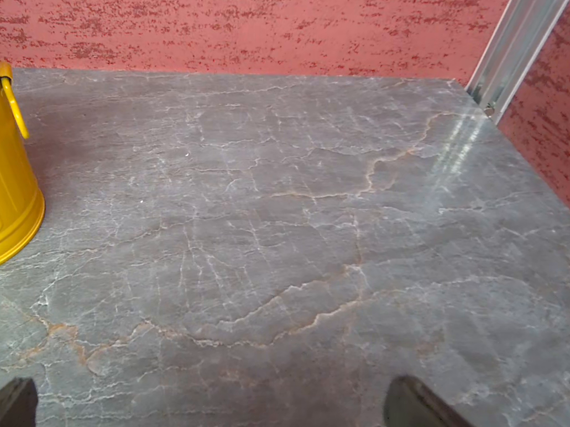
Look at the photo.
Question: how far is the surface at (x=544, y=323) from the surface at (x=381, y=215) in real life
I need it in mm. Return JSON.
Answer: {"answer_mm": 106}

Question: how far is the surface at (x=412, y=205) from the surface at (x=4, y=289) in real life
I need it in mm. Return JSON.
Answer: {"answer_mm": 289}

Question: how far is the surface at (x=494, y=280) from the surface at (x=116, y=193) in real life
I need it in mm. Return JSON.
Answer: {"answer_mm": 263}

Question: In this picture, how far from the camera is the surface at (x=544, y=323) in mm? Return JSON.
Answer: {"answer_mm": 259}

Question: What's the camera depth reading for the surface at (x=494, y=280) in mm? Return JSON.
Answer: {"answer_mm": 274}

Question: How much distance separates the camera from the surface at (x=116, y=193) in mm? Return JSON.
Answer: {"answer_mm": 265}

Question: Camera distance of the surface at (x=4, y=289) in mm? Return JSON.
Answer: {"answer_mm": 198}

